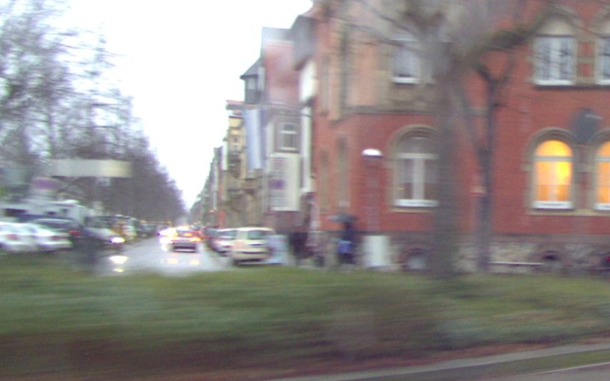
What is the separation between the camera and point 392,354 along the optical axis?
6748mm

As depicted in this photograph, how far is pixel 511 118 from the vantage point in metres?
24.0

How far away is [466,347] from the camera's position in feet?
23.6

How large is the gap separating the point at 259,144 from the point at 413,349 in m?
47.7

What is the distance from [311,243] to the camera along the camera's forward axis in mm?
25955

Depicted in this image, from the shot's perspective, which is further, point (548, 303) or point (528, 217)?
point (528, 217)

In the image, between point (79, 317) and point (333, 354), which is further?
point (333, 354)

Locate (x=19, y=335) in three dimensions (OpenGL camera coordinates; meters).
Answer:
(-2.05, -1.04, -5.97)

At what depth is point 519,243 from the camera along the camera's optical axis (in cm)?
2366

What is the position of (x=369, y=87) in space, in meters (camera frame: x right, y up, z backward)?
(2.19, 3.28, -24.91)

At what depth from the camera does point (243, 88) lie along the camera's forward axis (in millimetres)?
63345

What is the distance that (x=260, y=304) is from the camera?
6450 millimetres

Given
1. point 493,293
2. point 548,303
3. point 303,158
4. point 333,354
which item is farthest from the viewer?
point 303,158

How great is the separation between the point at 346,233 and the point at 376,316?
1686 centimetres

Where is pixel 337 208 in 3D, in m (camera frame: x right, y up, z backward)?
(1.25, -0.64, -27.63)

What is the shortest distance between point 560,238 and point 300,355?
18695 millimetres

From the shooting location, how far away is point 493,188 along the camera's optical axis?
68.9 ft

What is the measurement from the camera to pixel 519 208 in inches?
936

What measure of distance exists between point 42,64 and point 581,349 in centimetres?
4593

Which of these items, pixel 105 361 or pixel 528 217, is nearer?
pixel 105 361

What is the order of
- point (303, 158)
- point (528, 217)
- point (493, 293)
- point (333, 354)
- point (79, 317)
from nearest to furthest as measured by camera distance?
point (79, 317) < point (333, 354) < point (493, 293) < point (528, 217) < point (303, 158)

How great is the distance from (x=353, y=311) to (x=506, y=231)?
723 inches

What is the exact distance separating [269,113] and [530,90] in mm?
30507
